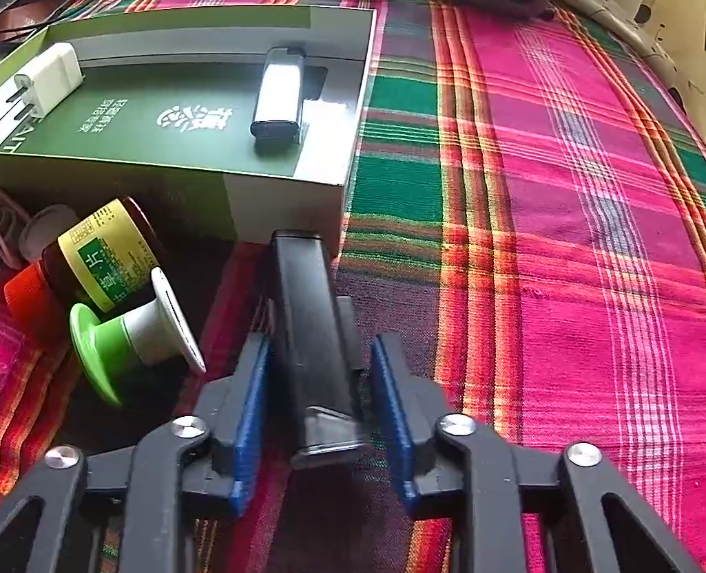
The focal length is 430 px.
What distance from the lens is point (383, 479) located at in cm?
11.2

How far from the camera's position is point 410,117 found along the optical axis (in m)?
0.20

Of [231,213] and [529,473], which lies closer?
[529,473]

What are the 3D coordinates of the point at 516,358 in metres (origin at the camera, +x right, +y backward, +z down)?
(0.055, -0.134, 0.025)

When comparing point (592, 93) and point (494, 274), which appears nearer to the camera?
point (494, 274)

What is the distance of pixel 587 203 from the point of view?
0.18 m

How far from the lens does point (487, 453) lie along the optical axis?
0.243 ft

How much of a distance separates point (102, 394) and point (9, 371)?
0.06m

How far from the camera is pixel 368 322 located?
5.46 inches

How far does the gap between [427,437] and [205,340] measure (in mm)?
82

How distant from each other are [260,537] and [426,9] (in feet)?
1.20

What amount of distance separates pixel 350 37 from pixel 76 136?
166 millimetres

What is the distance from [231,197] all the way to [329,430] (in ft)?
0.26

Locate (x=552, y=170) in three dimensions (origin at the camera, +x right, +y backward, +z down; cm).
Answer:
(9.9, -18.7, -5.4)

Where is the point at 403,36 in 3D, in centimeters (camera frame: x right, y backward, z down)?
(3.9, -25.9, -17.3)

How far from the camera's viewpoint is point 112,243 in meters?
0.12

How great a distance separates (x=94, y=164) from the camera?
0.408ft

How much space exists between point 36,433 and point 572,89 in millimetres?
339

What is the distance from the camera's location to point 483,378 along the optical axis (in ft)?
0.43

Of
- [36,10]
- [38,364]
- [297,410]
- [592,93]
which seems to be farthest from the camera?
[36,10]

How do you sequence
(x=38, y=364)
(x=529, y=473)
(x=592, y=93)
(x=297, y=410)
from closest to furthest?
(x=529, y=473)
(x=297, y=410)
(x=38, y=364)
(x=592, y=93)

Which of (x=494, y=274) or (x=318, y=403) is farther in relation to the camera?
(x=494, y=274)

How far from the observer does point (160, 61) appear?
22.4 cm
